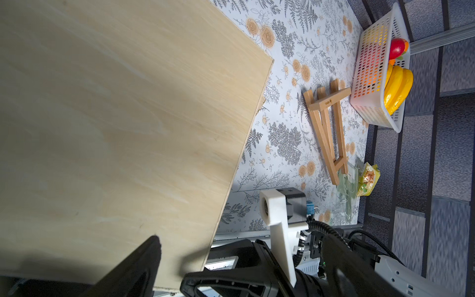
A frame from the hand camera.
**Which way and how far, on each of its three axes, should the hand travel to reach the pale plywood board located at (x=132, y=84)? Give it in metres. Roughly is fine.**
0.09 left, 0.07 up and 0.09 forward

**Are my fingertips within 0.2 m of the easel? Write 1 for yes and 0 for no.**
0

